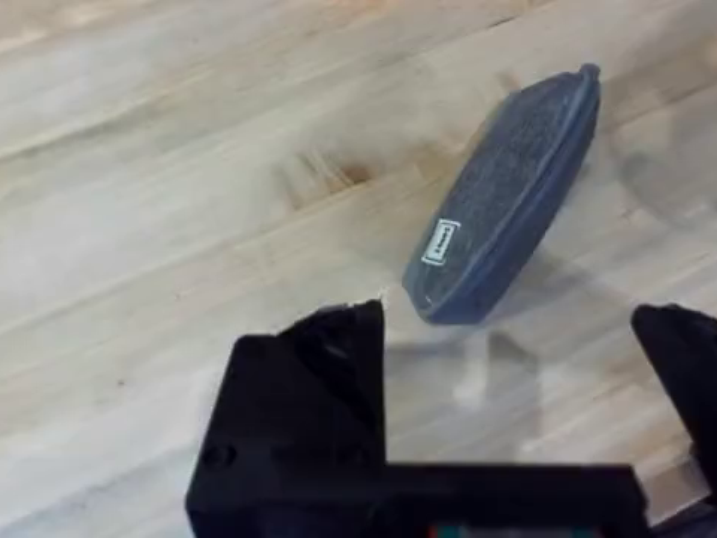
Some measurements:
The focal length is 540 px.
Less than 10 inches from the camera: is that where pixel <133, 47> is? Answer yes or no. no
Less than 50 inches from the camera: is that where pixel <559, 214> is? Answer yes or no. yes
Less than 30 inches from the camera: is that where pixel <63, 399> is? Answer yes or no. yes
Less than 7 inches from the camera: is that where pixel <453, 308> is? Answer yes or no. no
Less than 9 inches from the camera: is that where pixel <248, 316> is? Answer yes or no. no
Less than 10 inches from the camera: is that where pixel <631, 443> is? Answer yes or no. no
